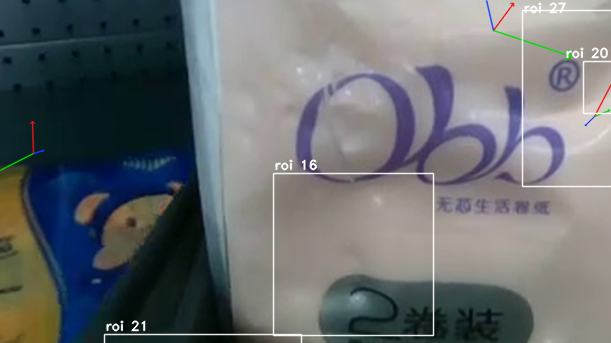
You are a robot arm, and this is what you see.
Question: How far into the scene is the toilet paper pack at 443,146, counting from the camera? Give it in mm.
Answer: 83 millimeters

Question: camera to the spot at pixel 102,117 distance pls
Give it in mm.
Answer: 519 millimeters

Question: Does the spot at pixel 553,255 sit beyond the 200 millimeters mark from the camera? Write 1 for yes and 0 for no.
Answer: 0

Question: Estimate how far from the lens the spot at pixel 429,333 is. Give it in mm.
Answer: 90 millimeters

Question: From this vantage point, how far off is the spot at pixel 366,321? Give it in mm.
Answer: 91 millimeters

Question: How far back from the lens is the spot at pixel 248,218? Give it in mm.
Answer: 91 millimeters

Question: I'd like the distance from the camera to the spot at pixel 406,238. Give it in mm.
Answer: 87 millimeters

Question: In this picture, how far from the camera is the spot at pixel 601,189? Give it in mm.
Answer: 82 millimeters

